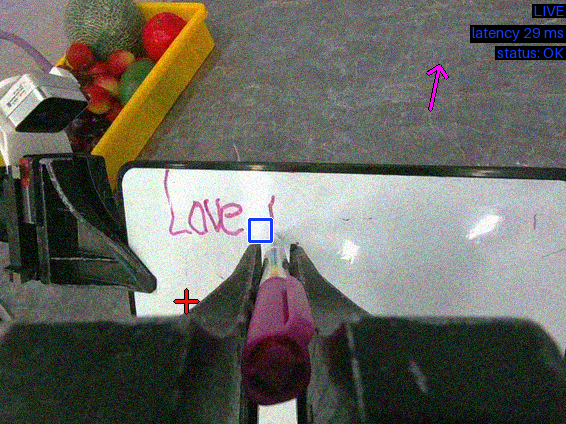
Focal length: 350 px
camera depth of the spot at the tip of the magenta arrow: 15.1 inches
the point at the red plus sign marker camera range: 10.4 inches
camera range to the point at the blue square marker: 8.9 inches
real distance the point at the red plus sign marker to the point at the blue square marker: 3.5 inches
